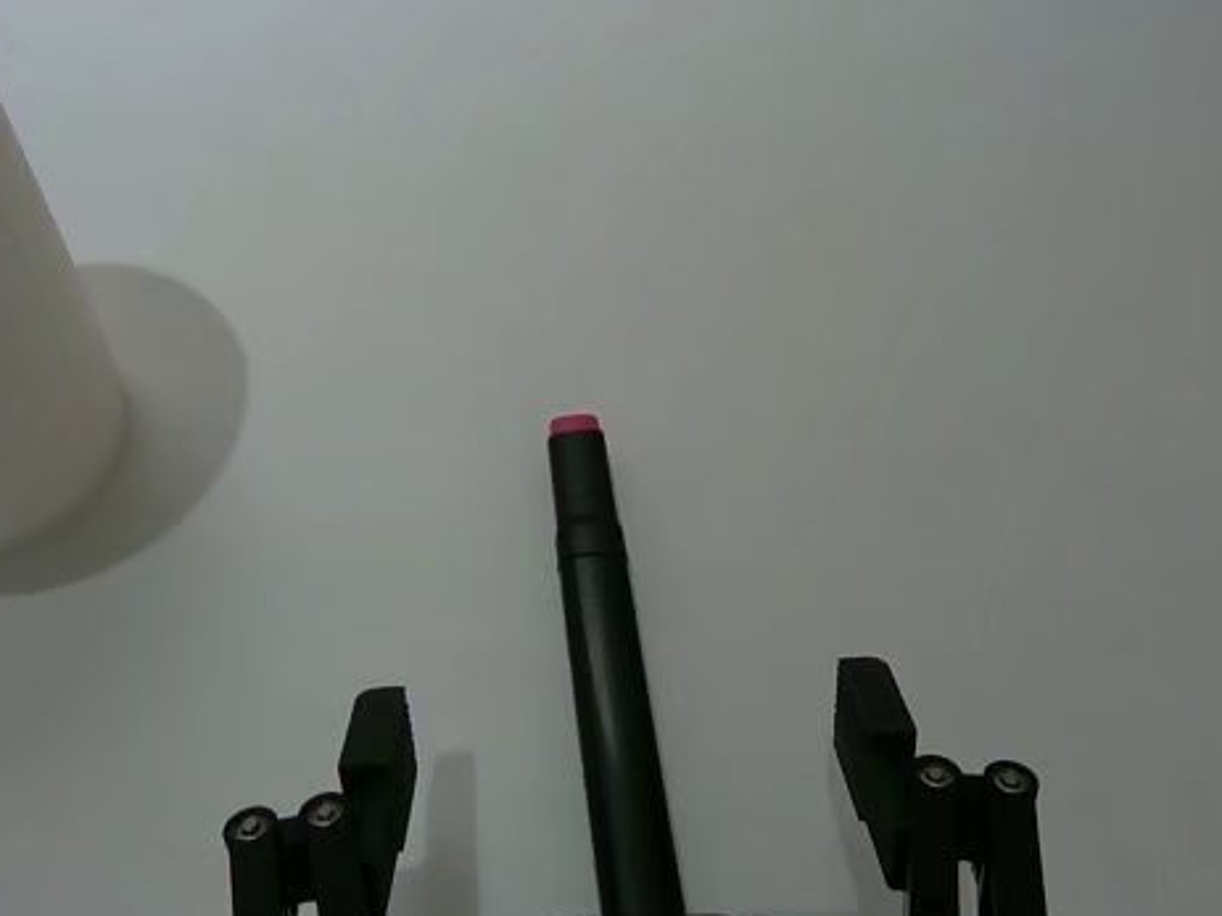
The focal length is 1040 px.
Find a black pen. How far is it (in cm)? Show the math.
Position in the image: (637, 867)
Opposite edges: (573, 672), (641, 662)
Span in pixels = √((641 - 573)² + (672 - 662)²) = 69 px
Physical span ≈ 1.4 cm
Distance = focal length · physical span / span in pixels = 1040 · 1.4 / 69 = 21.1 cm
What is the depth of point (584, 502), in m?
0.23
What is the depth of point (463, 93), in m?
0.33
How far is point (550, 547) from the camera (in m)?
0.25
